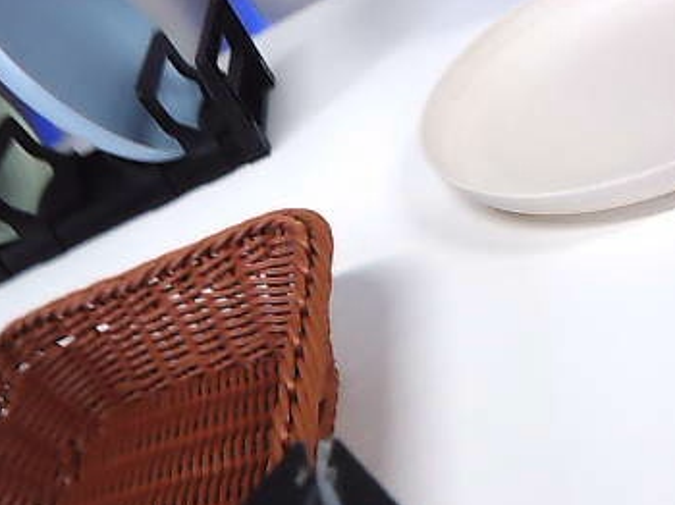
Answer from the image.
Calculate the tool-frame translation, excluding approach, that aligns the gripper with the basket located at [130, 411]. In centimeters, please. Go 9.2 centimeters left and 13.4 centimeters down.
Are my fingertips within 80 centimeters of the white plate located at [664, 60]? Yes.
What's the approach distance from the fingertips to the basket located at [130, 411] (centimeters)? 26.3 centimeters from the fingertips.
